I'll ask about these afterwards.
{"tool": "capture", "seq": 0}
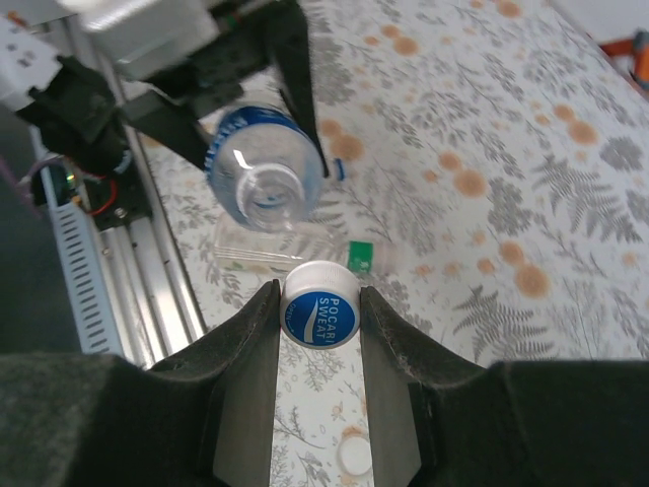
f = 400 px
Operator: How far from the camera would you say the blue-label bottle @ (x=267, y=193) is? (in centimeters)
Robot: 19.4
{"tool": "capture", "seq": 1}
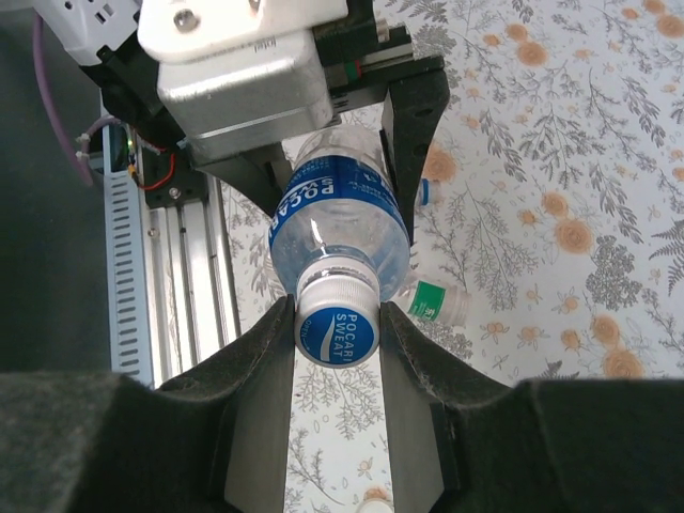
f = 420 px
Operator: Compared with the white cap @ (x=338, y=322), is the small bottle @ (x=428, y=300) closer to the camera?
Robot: No
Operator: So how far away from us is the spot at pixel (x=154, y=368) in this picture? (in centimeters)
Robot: 42.5
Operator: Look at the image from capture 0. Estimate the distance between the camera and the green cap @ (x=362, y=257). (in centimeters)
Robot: 44.3
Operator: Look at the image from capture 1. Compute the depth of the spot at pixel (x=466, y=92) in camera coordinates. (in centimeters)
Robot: 53.6
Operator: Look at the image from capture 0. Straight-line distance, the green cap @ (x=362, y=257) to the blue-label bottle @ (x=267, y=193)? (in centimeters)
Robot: 26.1
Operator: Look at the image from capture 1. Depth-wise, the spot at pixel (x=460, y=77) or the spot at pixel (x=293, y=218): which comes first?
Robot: spot at pixel (x=293, y=218)
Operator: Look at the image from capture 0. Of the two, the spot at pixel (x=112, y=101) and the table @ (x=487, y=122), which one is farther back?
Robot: table @ (x=487, y=122)
